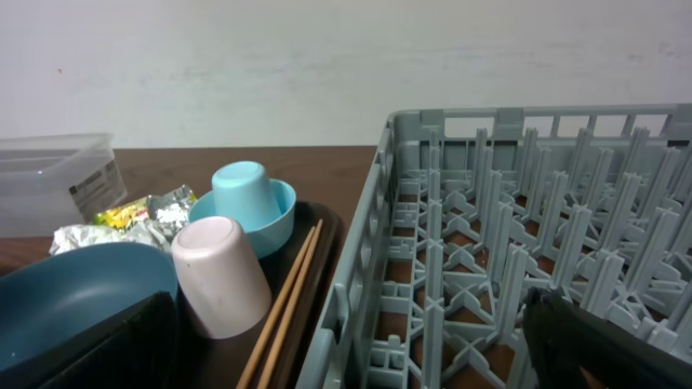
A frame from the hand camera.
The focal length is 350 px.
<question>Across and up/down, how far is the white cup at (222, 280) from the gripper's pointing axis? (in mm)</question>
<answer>left by 93, then down by 101</answer>
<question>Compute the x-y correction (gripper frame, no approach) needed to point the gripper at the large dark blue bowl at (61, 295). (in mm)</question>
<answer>left by 271, then down by 156</answer>
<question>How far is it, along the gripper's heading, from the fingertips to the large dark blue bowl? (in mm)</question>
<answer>188</answer>
